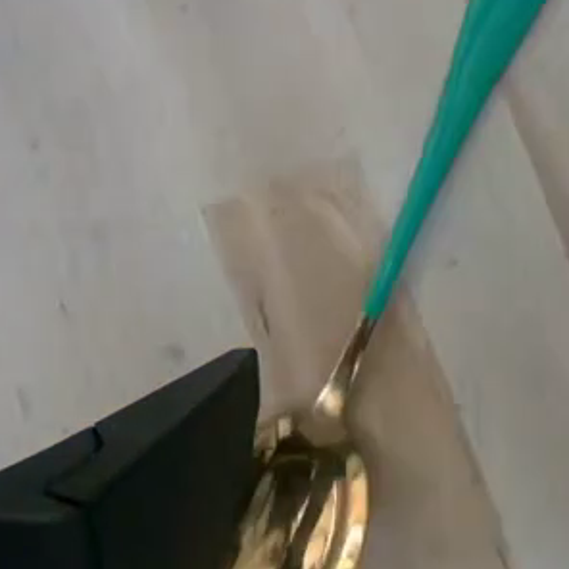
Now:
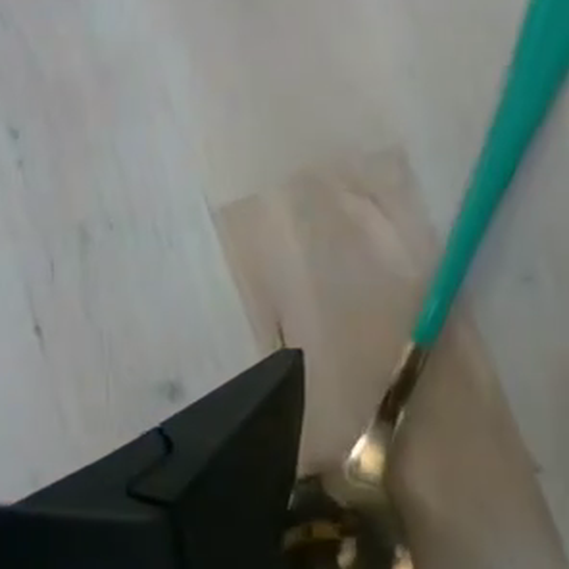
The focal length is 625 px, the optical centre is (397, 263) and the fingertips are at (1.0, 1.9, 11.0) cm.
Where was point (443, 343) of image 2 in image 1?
[387, 316]
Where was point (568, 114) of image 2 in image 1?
[486, 133]
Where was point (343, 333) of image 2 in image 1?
[310, 308]
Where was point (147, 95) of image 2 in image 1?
[145, 113]
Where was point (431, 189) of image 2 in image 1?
[379, 190]
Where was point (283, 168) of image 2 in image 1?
[259, 174]
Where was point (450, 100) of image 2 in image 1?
[394, 120]
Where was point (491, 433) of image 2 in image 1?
[424, 383]
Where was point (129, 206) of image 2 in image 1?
[133, 206]
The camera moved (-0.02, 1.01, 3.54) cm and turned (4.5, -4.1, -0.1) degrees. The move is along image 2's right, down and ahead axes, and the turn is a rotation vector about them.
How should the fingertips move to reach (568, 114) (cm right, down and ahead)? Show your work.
In image 1: (486, 133)
Lens distortion: small
Corrected for the turn = (486, 133) rotated by (-4.5, 4.1, 0.1) degrees = (531, 182)
Parallax in y = 182 - 114 = 68 px
Pixels from centre = 182 - 263 = -81 px
Depth = (focal length * move down - pixels from centre * move ahead) / parallax = (625 * 1.01 - (-81) * 3.54) / 68 = (631.25 - (-286.74)) / 68 = 917.99 / 68 = 13.5 cm
Right of the camera = (x - centre x) * depth / focal length = (568 - 397) * 13.5 / 625 = 3.7 cm
Down from the camera = (y - centre y) * depth / focal length = (114 - 263) * 13.5 / 625 = -3.2 cm
From the fingertips = (right, down, depth) - fingertips = (3.7, -3.2, 13.5) - (1.0, 1.9, 11.0) = (2.7, -5.1, 2.5) cm
Between the fingers? no
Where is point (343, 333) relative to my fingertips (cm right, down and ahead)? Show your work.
In image 1: (310, 308)
Lens distortion: small
Corrected for the turn = (310, 308) rotated by (-4.5, 4.1, 0.1) degrees = (355, 357)
Parallax in y = 357 - 333 = 24 px
Pixels from centre = 357 - 263 = 94 px
Depth = (focal length * move down - pixels from centre * move ahead) / parallax = (625 * 1.01 - 94 * 3.54) / 24 = (631.25 - 332.76) / 24 = 298.49 / 24 = 12.4 cm
Right of the camera = (x - centre x) * depth / focal length = (343 - 397) * 12.4 / 625 = -1.1 cm
Down from the camera = (y - centre y) * depth / focal length = (333 - 263) * 12.4 / 625 = 1.4 cm
From the fingertips = (right, down, depth) - fingertips = (-1.1, 1.4, 12.4) - (1.0, 1.9, 11.0) = (-2.1, -0.5, 1.4) cm
Between the fingers? no
